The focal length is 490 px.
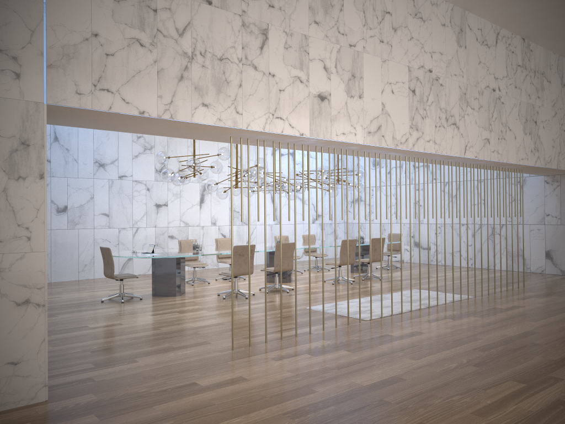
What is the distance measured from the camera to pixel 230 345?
582 cm

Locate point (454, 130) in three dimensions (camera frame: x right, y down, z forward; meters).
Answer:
(2.84, -1.34, 8.07)

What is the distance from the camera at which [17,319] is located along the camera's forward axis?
13.0ft

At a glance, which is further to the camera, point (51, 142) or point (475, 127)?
point (51, 142)

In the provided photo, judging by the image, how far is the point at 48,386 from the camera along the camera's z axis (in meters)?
4.46

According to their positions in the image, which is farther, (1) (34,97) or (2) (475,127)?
(2) (475,127)

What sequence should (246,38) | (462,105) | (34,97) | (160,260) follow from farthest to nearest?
(160,260) → (462,105) → (246,38) → (34,97)

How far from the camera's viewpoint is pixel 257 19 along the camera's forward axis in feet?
18.2

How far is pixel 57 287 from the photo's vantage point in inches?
424

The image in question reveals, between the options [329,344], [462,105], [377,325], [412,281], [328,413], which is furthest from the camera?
[412,281]

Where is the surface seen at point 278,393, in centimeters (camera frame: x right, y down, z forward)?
(-4, 157, 423)

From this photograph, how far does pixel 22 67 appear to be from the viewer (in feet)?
13.2

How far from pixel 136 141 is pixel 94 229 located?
258 cm

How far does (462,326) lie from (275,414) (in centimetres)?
385

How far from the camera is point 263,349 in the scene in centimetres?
563

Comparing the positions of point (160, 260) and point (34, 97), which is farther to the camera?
point (160, 260)

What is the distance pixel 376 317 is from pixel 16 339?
16.0ft

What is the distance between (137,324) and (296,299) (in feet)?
7.96

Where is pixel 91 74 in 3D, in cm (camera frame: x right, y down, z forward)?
(-171, -123, 436)

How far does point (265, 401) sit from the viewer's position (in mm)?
4045

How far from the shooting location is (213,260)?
47.2 feet

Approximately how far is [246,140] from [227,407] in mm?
3399

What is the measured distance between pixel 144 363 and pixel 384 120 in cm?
447
